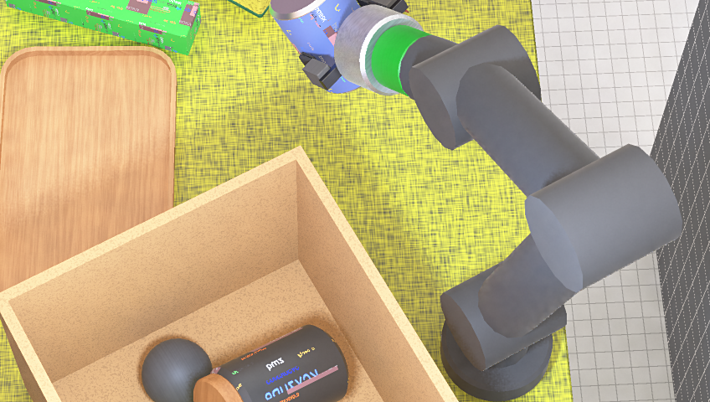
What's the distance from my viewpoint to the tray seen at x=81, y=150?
2.06 m

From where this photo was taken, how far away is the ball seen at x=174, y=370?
1.89 m

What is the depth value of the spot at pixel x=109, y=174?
2.05 m

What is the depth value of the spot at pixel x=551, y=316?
1.86 m

